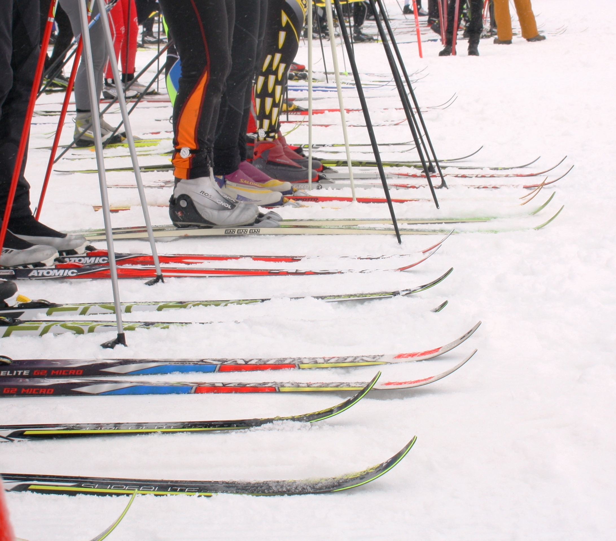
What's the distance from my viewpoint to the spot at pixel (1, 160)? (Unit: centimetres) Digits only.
237.7
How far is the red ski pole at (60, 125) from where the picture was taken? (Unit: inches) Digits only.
99.2
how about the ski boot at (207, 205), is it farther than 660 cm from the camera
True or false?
False.
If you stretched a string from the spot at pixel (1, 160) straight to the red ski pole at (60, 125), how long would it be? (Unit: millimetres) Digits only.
232
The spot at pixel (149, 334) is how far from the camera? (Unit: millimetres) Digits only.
2113
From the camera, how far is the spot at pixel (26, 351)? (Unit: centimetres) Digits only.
206.4
